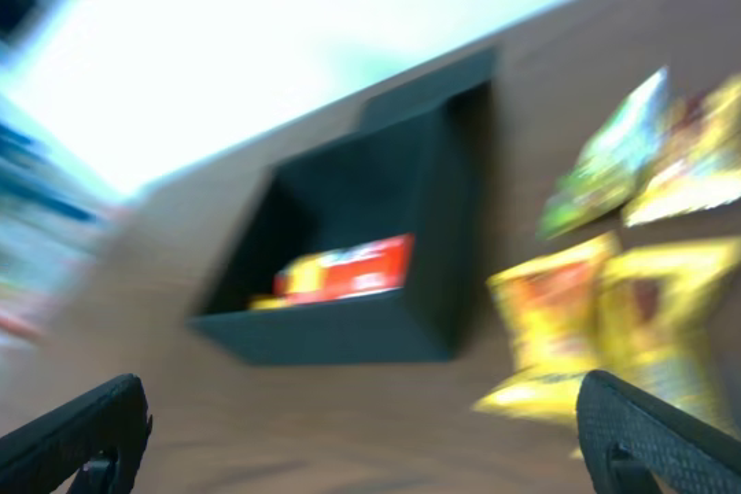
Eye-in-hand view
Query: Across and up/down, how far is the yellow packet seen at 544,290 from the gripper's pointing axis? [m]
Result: Right: 0.102 meters, down: 0.051 meters.
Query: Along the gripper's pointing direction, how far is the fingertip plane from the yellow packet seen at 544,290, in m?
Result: 0.138 meters.
